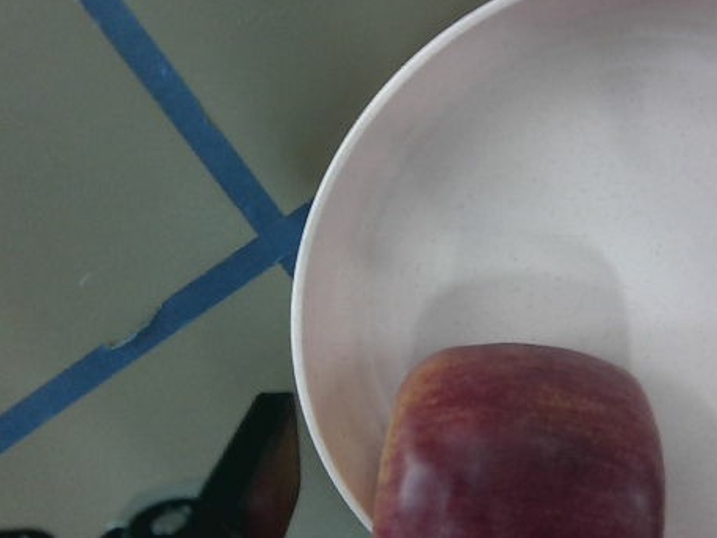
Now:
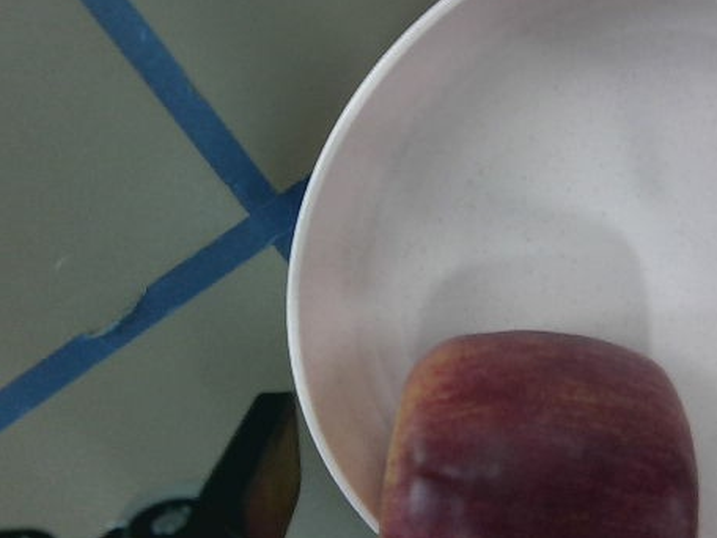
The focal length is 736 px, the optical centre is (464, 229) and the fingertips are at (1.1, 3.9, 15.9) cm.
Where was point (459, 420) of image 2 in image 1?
[446, 424]
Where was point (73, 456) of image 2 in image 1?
[90, 460]
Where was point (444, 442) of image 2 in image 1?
[431, 444]
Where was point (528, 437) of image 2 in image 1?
[507, 439]
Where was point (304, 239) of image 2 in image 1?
[307, 256]
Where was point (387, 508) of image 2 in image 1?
[379, 505]
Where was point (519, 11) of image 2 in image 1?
[505, 48]
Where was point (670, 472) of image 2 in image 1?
[637, 472]
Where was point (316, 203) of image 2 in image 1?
[319, 223]
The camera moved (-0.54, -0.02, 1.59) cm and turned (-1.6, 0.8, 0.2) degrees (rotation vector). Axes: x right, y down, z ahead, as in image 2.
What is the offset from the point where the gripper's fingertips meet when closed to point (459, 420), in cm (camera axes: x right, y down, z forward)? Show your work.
Match in image 1: (446, 424)
Lens distortion: small
Without the rotation = (446, 424) rotated by (1.6, -0.8, -0.2) degrees = (437, 402)
Parallax in x = 437 - 459 = -22 px
Pixels from centre = 437 - 464 = -27 px
Depth = (focal length × move right - pixels from centre × move ahead) / parallax = (736 × (-0.54) - (-27) × 1.59) / (-22) = (-397.44 - (-42.93)) / (-22) = -354.51 / (-22) = 16.1 cm
Right of the camera = (x - centre x) × depth / focal length = (459 - 464) × 16.1 / 736 = -0.1 cm
Down from the camera = (y - centre y) × depth / focal length = (420 - 229) × 16.1 / 736 = 4.2 cm
From the fingertips = (right, down, depth) - fingertips = (-0.1, 4.2, 16.1) - (1.1, 3.9, 15.9) = (-1.2, 0.3, 0.2) cm
Would closing now pinch that exact spot? yes
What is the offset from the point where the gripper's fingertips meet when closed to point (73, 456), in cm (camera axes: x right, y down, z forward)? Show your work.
Match in image 1: (90, 460)
Lens distortion: small
Without the rotation = (90, 460) rotated by (1.6, -0.8, -0.2) degrees = (81, 440)
Parallax in y = 440 - 456 = -16 px
Pixels from centre = 440 - 229 = 211 px
Depth = (focal length × move down - pixels from centre × move ahead) / parallax = (736 × (-0.02) - 211 × 1.59) / (-16) = (-14.72 - 335.49) / (-16) = -350.21 / (-16) = 21.9 cm
Right of the camera = (x - centre x) × depth / focal length = (73 - 464) × 21.9 / 736 = -11.6 cm
Down from the camera = (y - centre y) × depth / focal length = (456 - 229) × 21.9 / 736 = 6.8 cm
From the fingertips = (right, down, depth) - fingertips = (-11.6, 6.8, 21.9) - (1.1, 3.9, 15.9) = (-12.7, 2.9, 6.0) cm
Would closing now pinch that exact spot? no
